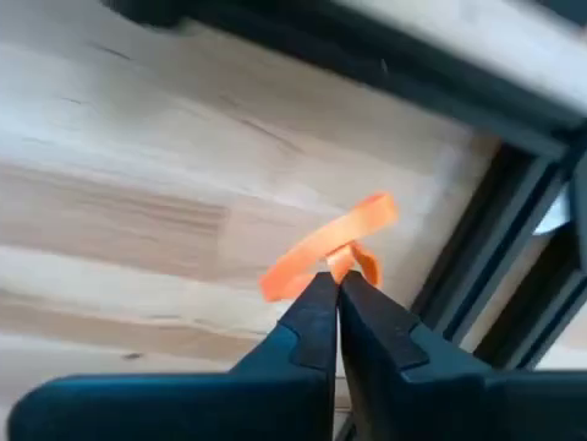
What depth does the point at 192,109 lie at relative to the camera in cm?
13.9

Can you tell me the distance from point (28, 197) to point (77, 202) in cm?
1.6

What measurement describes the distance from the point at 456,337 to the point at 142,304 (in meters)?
0.15

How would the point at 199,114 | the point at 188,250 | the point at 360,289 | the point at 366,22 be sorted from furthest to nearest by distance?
the point at 188,250 > the point at 199,114 > the point at 366,22 > the point at 360,289

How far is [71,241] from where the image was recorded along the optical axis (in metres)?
0.15

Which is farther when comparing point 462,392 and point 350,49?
point 350,49

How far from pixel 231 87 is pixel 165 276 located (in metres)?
0.08

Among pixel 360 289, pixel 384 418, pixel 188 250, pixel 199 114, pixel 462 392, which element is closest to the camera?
pixel 462 392

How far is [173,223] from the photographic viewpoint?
0.518 feet

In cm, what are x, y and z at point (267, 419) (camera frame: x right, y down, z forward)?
(-0.2, 1.7, 3.5)

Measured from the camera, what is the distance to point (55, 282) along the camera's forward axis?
0.529ft

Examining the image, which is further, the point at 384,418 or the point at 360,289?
the point at 360,289

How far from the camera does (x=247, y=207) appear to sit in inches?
6.29

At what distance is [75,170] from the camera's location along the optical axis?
0.14m

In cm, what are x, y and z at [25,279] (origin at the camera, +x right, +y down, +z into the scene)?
(-10.6, 2.3, 15.9)

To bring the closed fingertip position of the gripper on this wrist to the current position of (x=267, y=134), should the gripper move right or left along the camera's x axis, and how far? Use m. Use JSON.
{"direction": "left", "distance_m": 0.023}

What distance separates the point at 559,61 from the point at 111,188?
17.7 cm

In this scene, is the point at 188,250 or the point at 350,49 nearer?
the point at 350,49

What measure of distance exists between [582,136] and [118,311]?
19.9 centimetres

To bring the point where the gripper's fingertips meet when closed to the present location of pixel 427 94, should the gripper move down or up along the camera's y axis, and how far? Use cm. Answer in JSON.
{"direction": "up", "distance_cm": 6.0}

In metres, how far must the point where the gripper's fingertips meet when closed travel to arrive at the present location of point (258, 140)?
0.07

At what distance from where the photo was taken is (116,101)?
134 mm

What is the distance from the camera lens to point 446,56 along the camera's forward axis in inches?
4.95

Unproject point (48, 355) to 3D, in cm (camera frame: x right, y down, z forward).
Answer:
(-10.8, 6.0, 17.7)

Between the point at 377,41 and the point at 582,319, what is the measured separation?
0.659 ft

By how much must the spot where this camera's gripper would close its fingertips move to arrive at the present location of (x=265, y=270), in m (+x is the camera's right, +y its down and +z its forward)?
(-0.025, 0.003, 0.066)

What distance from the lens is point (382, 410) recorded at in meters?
0.07
